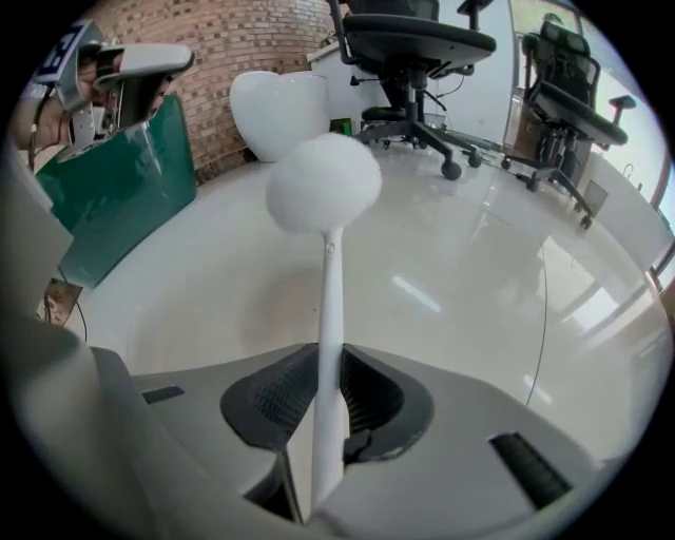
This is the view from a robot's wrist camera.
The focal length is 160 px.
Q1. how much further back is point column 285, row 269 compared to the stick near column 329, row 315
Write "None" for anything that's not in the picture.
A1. 12.6 centimetres

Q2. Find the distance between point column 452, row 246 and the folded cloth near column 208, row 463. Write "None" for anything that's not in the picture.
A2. None

